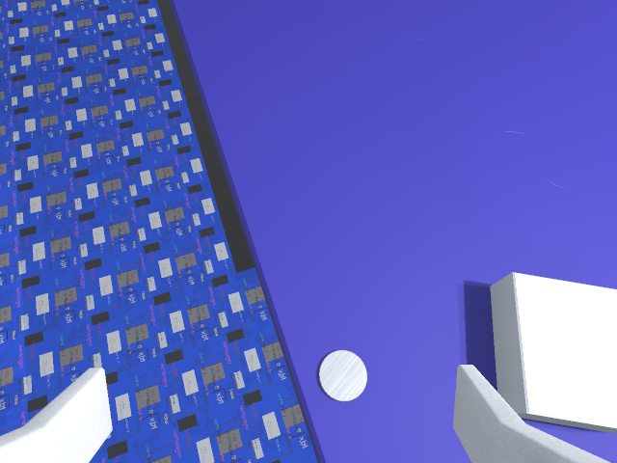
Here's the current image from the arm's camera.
Query: Quick one: depth of the coin at pixel x=342, y=375? Answer in a sentence.
Result: The range from the camera to the coin at pixel x=342, y=375 is 18.5 centimeters.
Query: Find the depth of the box at pixel x=556, y=350. Answer in a sentence.
Result: Along the camera's viewing axis, the box at pixel x=556, y=350 is 17.5 centimeters out.
Query: How far into the scene is the surface at x=266, y=183, counting from the camera? Answer in a sentence.
Result: The depth of the surface at x=266, y=183 is 23.4 centimeters.
Query: Tell me how far into the scene the surface at x=521, y=40 sits, measured from the camera. Answer in a sentence.
Result: The distance between the lens and the surface at x=521, y=40 is 31.4 centimeters.
Query: Checking: how far is the surface at x=247, y=348 from my camera right now? Answer in a sentence.
Result: The surface at x=247, y=348 sits 105.0 centimeters from the camera.
Query: Estimate the distance from the camera to the surface at x=245, y=299. Answer in a sentence.
Result: In this image, the depth of the surface at x=245, y=299 is roughly 111.2 centimeters.
